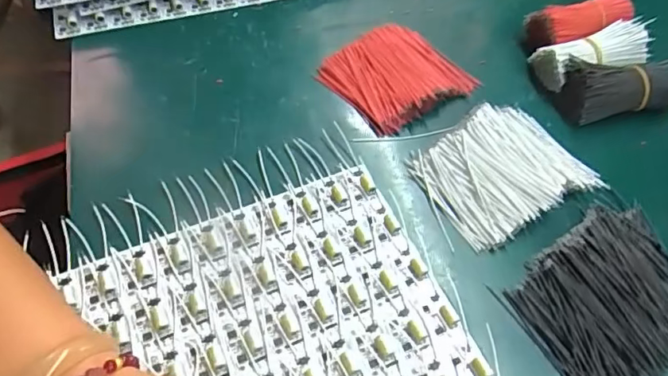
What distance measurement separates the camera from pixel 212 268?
32.8 cm

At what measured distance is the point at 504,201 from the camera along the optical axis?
34.9cm

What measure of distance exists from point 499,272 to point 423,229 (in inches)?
2.23

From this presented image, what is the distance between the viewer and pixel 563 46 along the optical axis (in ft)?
1.358

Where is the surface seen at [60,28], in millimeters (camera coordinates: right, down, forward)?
(-235, -137, 442)

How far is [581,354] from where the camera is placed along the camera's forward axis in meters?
0.304

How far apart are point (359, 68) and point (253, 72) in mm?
88

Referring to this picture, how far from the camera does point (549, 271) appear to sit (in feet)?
1.069

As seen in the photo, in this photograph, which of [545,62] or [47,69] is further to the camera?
[47,69]

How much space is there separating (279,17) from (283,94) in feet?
0.312

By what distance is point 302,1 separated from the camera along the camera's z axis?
0.481 meters

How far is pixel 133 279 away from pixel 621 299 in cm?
29.7

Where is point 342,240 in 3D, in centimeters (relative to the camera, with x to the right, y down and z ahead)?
(0.6, 3.5, 34.2)

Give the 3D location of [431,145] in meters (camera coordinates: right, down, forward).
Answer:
(0.072, -0.031, 0.382)

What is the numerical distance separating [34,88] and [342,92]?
1.010m

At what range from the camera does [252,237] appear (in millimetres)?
337

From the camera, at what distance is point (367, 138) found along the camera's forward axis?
39.4 centimetres

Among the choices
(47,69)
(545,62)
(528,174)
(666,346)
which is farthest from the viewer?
(47,69)

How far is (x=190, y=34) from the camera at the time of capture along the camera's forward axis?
448mm

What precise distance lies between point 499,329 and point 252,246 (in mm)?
162

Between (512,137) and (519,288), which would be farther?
(512,137)

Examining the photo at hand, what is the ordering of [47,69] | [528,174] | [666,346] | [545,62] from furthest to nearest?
1. [47,69]
2. [545,62]
3. [528,174]
4. [666,346]

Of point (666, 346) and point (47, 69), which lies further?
point (47, 69)
